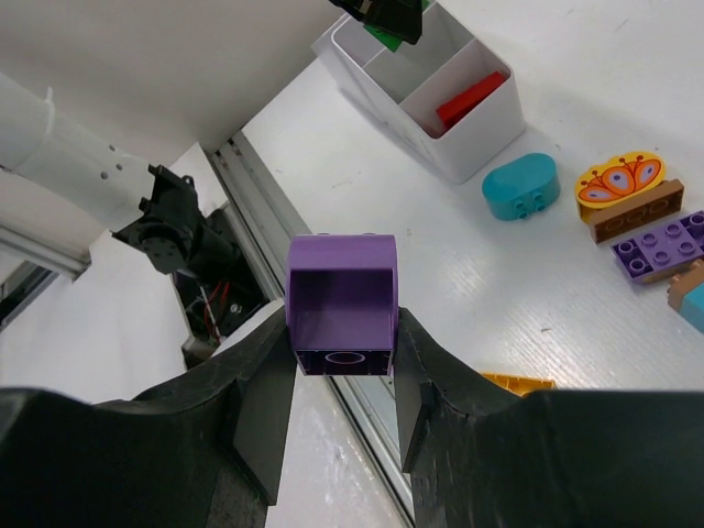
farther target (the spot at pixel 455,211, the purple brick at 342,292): the spot at pixel 455,211
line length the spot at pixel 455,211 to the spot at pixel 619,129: 159 mm
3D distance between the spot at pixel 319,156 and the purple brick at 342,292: 467 mm
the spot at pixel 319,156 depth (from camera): 568 mm
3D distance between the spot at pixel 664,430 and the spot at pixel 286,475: 402 mm
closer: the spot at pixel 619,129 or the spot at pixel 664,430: the spot at pixel 664,430
